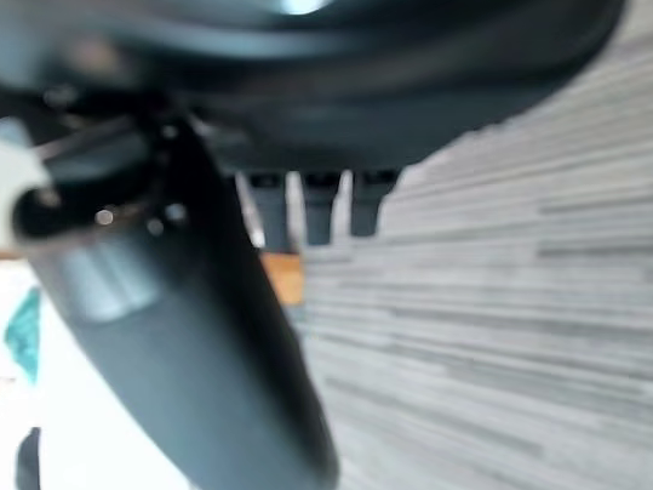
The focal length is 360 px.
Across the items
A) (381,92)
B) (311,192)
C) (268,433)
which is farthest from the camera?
(311,192)

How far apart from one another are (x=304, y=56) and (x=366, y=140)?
0.02 metres

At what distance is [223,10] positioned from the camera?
0.136 feet

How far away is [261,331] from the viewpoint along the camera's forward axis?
0.07 m

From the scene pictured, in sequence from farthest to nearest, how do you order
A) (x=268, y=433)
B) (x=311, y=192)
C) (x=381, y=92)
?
(x=311, y=192), (x=268, y=433), (x=381, y=92)

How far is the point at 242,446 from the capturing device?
73mm

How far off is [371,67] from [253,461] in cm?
7.7

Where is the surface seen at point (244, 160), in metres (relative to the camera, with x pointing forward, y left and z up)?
(0.070, 0.016, 0.016)

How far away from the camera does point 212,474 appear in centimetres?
7.5

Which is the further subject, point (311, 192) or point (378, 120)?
point (311, 192)

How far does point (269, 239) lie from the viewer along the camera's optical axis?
13.0 cm

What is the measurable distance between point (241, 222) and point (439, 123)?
38mm

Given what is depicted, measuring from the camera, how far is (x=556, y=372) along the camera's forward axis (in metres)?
0.57

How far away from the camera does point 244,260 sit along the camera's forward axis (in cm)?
6.5

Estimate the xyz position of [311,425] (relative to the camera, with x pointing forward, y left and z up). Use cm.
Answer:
(8.1, 0.3, -4.1)

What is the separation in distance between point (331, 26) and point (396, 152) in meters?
0.03

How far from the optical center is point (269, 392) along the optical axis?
0.232ft

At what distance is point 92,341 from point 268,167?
43 mm

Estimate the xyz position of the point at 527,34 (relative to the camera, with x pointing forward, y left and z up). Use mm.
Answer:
(47, -25, 26)

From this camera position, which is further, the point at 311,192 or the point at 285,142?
the point at 311,192

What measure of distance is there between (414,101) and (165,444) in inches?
2.99

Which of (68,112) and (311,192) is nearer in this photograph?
(68,112)

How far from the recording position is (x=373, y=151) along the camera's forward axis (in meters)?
0.07
